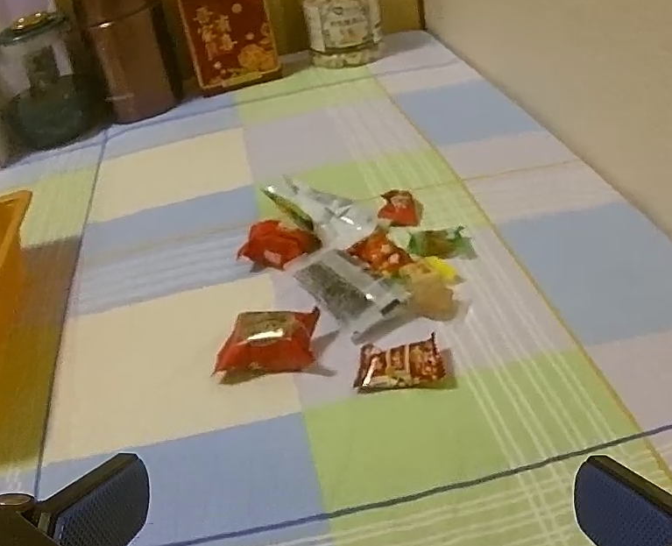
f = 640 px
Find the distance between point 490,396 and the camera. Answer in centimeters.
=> 36.9 cm
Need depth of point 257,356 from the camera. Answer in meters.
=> 0.403 m
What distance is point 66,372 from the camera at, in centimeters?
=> 44.5 cm
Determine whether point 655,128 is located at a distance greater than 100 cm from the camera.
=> no
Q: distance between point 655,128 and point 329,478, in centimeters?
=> 34.7 cm
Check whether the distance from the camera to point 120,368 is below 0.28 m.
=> no
